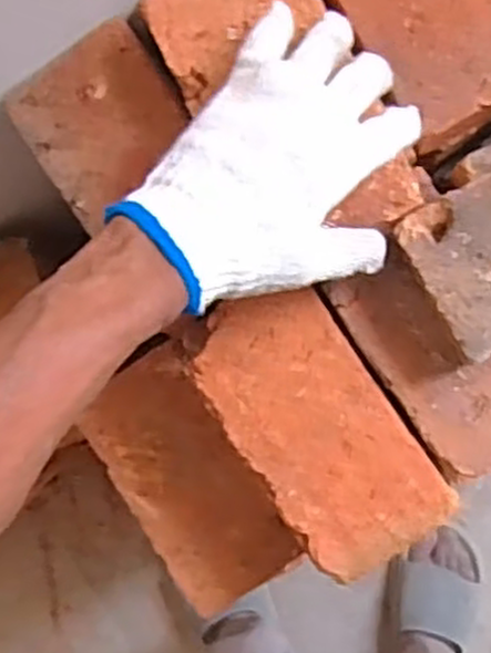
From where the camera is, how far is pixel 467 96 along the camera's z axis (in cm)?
53.4

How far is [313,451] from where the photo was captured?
54.3 cm

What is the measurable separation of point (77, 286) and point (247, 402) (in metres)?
0.182

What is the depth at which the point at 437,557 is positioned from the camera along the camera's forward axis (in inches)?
42.06

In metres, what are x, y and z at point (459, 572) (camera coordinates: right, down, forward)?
(0.266, 0.305, 1.056)

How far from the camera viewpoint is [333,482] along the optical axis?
0.541 meters

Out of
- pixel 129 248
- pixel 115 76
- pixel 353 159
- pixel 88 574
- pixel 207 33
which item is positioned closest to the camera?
pixel 129 248

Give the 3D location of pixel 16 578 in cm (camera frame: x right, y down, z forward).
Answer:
(-29.6, 32.8, 117.1)

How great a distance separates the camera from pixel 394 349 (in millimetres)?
532

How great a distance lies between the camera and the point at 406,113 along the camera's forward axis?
0.480 metres

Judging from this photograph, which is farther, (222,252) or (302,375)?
(302,375)

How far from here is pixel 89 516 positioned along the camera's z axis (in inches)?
45.22

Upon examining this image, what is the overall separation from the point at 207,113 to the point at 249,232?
0.072m

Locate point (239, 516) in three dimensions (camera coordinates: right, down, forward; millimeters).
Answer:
(-3, 141, 649)

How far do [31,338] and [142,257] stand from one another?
6.5 cm

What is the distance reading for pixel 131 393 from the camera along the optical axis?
664mm

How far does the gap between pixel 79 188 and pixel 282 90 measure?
0.185 m

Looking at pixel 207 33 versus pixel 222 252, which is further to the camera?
pixel 207 33

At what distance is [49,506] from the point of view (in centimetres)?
115.0

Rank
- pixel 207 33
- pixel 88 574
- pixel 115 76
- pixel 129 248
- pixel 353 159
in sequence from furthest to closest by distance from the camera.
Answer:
pixel 88 574, pixel 115 76, pixel 207 33, pixel 353 159, pixel 129 248

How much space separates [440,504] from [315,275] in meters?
0.176

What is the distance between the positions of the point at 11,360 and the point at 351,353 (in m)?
0.237

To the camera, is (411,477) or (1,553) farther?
(1,553)
